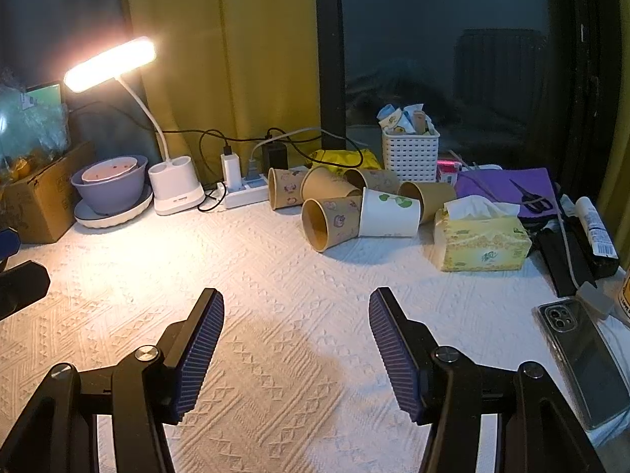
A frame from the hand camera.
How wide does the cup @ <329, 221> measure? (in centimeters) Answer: 6.0 cm
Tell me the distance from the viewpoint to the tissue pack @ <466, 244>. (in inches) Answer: 12.9 in
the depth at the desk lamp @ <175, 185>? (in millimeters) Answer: 572 mm
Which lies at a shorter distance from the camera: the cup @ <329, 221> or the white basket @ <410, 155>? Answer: The cup
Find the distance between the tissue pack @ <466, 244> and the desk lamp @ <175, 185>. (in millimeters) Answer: 511 mm
